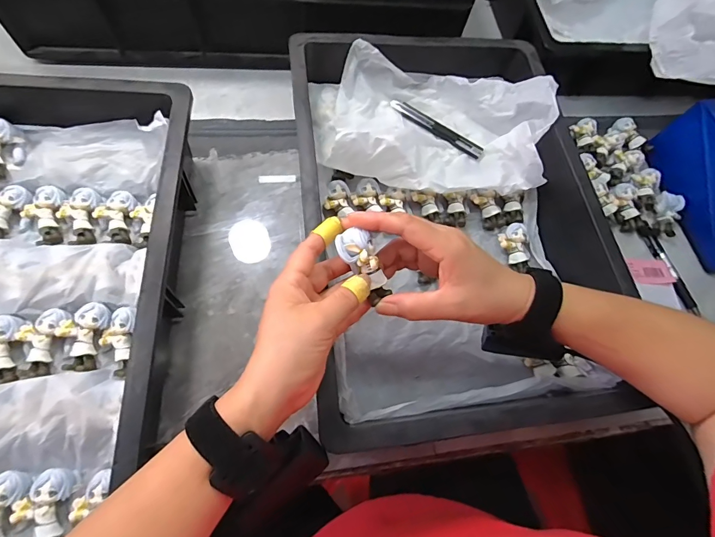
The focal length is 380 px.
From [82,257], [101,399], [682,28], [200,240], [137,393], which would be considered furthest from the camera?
[682,28]

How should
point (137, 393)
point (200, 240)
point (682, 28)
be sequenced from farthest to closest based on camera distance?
point (682, 28) → point (200, 240) → point (137, 393)

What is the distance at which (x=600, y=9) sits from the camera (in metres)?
0.62

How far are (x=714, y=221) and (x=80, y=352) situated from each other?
27.00 inches

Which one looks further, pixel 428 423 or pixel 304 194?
pixel 304 194

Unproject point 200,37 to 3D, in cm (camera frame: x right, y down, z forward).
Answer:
(-20.1, -29.5, 48.7)

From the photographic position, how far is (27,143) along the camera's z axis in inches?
16.02

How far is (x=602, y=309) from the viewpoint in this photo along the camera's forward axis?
0.29 m

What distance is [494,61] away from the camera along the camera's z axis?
0.50 meters

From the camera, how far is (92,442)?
31.9 centimetres

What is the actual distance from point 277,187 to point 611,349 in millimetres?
379

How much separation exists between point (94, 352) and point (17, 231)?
0.17m

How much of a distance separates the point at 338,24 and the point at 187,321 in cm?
42.6

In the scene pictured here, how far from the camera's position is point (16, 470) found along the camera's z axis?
0.31 m

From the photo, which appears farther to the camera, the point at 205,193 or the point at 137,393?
the point at 205,193

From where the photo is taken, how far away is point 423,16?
507 millimetres

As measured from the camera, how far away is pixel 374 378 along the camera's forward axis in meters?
0.39

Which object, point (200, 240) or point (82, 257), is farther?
point (200, 240)

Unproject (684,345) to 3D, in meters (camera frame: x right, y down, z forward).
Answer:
(0.239, 0.056, 0.278)

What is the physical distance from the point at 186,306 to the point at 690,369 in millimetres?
439

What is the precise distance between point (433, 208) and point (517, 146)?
11.7 centimetres

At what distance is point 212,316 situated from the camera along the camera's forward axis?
398 mm

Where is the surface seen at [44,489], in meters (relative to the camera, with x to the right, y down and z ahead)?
(-0.248, 0.175, 0.302)
